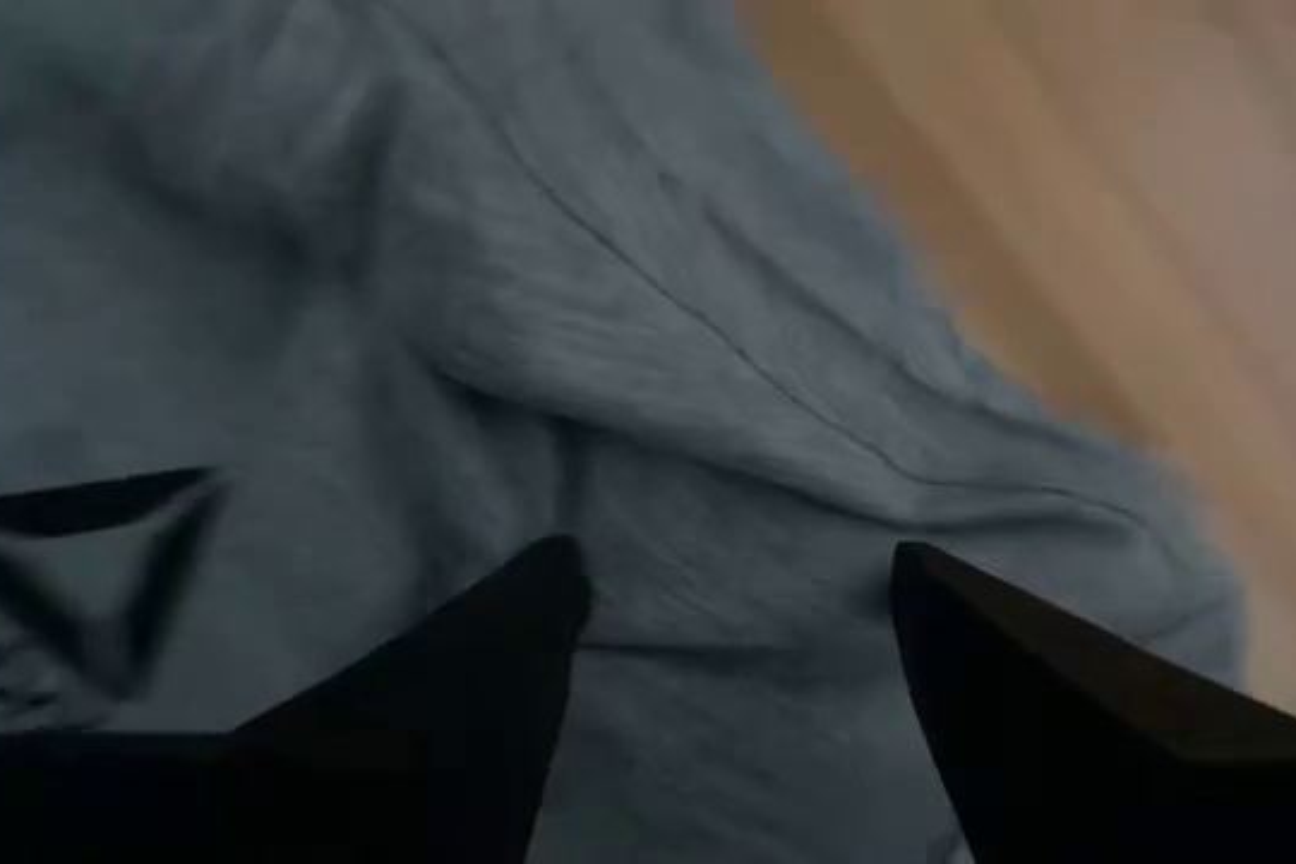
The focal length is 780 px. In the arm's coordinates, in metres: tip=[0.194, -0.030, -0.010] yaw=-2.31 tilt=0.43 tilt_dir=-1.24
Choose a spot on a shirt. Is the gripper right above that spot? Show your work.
Shirt: pixel (682, 409)
Where the gripper would land: (727, 564)
Offset right in the image ≈ -0.006 m
Offset up in the image ≈ 0.023 m
Image right, in the arm's axes = (cos(yaw), sin(yaw)) = (cos(-2.31), sin(-2.31)) = (-0.674, -0.739)
Image up, in the arm's axes = (-sin(yaw), cos(yaw)) = (0.739, -0.674)
Move = offset right × image right + offset up × image up = -0.006 × (-0.674, -0.739) + 0.023 × (0.739, -0.674) = (0.021, -0.011) m
New position = tip + move = (0.194, -0.030) + (0.021, -0.011) = (0.215, -0.041) m
Distance to move = √(0.021² + (-0.011)²) = 0.024 m
Lined up (within 0.02 m)? 0.024 ≥ 0.02, so no
